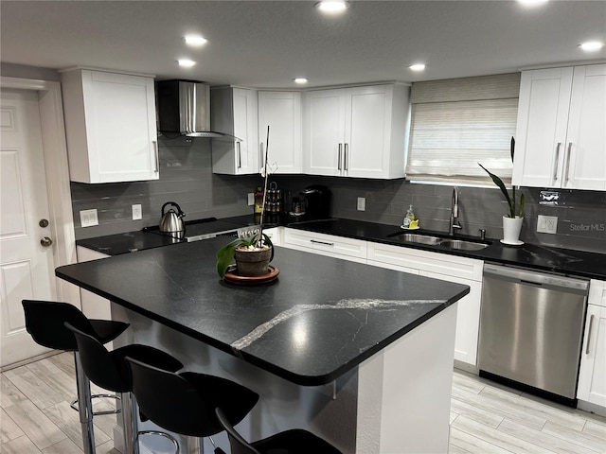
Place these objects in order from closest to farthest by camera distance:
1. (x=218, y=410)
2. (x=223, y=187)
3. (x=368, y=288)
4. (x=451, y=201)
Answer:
(x=218, y=410), (x=368, y=288), (x=451, y=201), (x=223, y=187)

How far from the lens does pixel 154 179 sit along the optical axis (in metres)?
3.67

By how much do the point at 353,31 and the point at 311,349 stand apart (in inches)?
60.2

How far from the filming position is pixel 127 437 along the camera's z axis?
81.0 inches

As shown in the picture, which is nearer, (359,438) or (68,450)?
(359,438)

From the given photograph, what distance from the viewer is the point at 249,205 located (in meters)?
4.91

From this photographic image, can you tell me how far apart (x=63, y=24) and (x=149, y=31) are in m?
0.37

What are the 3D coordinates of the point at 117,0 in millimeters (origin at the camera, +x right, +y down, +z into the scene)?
(-706, -865, 1703)

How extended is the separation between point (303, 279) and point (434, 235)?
6.95 ft

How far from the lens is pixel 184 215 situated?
4102mm

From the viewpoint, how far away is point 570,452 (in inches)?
99.0

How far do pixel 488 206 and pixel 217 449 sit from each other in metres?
3.00

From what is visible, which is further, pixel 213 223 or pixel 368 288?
pixel 213 223

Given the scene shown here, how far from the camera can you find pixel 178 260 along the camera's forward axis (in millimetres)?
2451

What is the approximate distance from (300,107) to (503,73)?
6.11 feet

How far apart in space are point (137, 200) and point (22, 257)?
982 millimetres

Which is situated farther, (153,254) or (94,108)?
(94,108)

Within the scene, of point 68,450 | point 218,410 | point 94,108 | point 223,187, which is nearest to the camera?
point 218,410

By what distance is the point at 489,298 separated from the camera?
3.13m

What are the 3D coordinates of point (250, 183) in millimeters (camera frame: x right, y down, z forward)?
(-575, -471, 4883)

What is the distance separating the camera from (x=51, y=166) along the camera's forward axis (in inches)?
137

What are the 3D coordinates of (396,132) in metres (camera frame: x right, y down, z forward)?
(0.82, -0.83, 3.94)

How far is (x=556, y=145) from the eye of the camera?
120 inches
